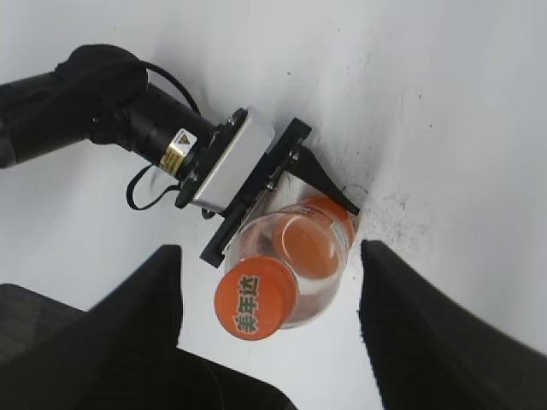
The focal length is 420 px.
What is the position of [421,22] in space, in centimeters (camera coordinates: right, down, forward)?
(12.8, -14.5, 37.0)

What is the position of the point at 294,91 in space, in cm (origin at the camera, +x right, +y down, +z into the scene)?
(1.8, -9.1, 39.7)

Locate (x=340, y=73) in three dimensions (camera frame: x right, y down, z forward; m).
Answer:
(0.060, -0.105, 0.387)

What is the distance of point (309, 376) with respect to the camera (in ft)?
1.303

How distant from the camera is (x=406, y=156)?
0.374 meters

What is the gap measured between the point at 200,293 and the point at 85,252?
0.136 m

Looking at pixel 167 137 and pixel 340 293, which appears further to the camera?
pixel 340 293

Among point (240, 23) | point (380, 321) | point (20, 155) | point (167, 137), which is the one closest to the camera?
point (380, 321)

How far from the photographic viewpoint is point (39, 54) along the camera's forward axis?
1.508 ft

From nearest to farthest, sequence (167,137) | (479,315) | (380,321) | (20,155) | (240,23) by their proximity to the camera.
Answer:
1. (380,321)
2. (20,155)
3. (167,137)
4. (479,315)
5. (240,23)

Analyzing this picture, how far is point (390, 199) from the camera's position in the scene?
1.241 feet

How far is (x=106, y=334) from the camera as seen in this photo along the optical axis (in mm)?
77

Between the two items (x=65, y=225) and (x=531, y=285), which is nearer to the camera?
(x=531, y=285)

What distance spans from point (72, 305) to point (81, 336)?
435 millimetres

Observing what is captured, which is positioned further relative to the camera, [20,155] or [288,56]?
[288,56]

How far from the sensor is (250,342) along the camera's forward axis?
41.0 centimetres

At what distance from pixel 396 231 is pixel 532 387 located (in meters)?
0.324

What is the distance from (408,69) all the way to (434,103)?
1.51 inches

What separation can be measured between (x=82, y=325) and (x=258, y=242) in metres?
0.131

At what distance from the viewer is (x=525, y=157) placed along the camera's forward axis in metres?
0.353

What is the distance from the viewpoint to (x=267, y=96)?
0.402m

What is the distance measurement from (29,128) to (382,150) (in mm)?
278

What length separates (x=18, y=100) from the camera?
0.278 m
